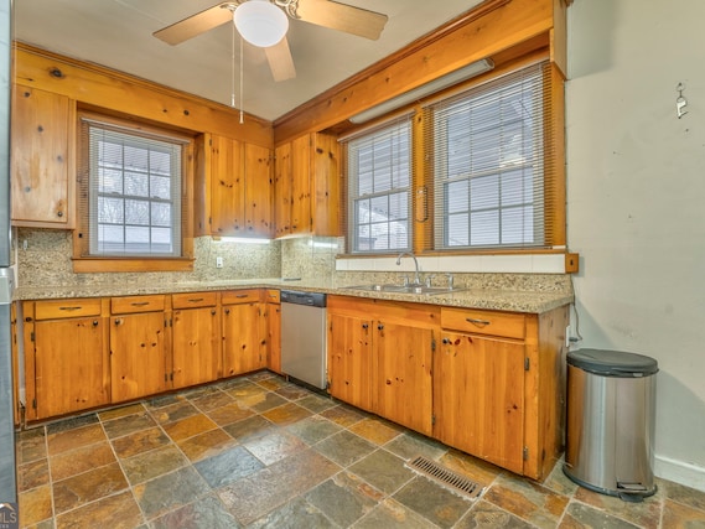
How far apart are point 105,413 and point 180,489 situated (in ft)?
4.43

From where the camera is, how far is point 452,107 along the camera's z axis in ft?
9.40

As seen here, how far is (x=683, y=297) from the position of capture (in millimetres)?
1923

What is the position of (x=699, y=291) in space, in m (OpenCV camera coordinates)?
(1.76, 0.14, 1.88)

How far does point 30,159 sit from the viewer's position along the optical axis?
255cm

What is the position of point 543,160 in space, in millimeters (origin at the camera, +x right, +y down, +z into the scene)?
(1254, -688, 2388)

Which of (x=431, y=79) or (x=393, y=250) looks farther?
(x=393, y=250)

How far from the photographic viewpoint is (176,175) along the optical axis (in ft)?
11.9

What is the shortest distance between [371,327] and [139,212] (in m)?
2.59

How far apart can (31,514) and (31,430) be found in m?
1.08

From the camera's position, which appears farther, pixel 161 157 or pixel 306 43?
pixel 161 157

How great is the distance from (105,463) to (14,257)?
1.88 metres

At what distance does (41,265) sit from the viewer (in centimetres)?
278

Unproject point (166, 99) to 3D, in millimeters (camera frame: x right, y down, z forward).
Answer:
(-1788, -1580, 3282)

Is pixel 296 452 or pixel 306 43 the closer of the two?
pixel 296 452

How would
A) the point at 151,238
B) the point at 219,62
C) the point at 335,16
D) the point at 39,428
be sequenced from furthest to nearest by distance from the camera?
the point at 151,238 → the point at 219,62 → the point at 39,428 → the point at 335,16

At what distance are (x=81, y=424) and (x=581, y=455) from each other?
3187 mm

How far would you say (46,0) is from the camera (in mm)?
2115

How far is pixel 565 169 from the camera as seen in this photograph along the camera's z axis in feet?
7.46

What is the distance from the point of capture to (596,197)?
7.09 feet

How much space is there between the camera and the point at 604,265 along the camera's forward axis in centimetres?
214

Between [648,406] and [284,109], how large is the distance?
3.82 metres

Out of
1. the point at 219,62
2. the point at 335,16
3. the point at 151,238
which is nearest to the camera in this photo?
the point at 335,16
